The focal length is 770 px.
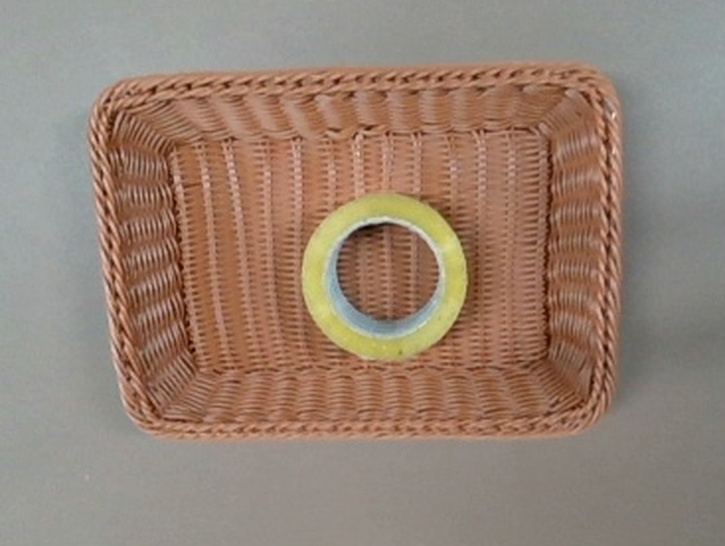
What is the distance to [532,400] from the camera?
0.539m

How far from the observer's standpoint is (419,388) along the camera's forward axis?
56.2 cm

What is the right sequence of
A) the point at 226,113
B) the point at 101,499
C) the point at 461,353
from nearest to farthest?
1. the point at 226,113
2. the point at 461,353
3. the point at 101,499

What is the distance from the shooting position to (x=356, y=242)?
57.2 centimetres

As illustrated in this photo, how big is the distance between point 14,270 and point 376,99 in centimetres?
30.7

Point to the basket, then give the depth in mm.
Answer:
(360, 82), 505 mm

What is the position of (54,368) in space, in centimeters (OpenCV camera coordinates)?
(-24.2, 7.6, 60.3)

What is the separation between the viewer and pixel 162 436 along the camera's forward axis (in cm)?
54.2

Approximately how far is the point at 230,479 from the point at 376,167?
0.271 m

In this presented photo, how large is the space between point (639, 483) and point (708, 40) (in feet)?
1.076

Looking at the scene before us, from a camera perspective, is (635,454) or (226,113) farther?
(635,454)

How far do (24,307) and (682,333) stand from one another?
1.651 feet

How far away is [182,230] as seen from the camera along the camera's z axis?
0.579m

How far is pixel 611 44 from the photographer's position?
547 mm

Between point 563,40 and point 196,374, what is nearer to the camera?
point 563,40

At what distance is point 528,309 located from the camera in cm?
56.8

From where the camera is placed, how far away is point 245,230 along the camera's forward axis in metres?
0.576

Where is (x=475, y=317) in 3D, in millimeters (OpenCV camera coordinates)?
(84, 34, 572)
